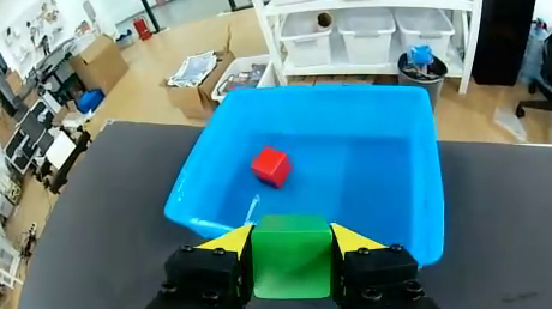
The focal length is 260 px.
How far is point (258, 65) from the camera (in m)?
1.591
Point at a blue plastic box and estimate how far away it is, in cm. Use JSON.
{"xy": [353, 157], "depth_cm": 27.4}
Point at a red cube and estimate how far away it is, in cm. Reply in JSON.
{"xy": [271, 165], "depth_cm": 25.6}
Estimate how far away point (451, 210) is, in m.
0.209
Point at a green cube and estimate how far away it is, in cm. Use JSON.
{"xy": [291, 265], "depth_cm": 9.6}
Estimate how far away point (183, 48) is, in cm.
244.4
